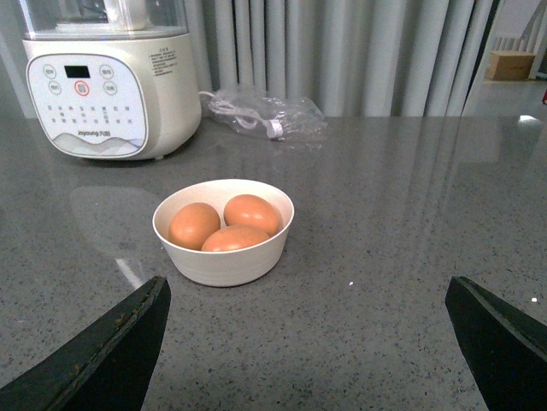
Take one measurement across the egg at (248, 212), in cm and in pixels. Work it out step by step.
Real span ≈ 5.1 cm
Endpoints: (225, 206), (280, 220)
Span in the image = √((280 - 225)² + (220 - 206)²) = 57 px
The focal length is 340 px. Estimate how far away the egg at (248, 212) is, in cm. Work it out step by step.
Distance = focal length · real span / span in the image = 340 · 5.1 / 57 = 30.4 cm
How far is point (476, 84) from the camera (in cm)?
67.8
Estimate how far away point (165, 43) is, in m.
0.43
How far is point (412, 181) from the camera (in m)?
0.44
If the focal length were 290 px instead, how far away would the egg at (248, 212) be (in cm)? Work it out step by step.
Distance = focal length · real span / span in the image = 290 · 5.1 / 57 = 25.9 cm
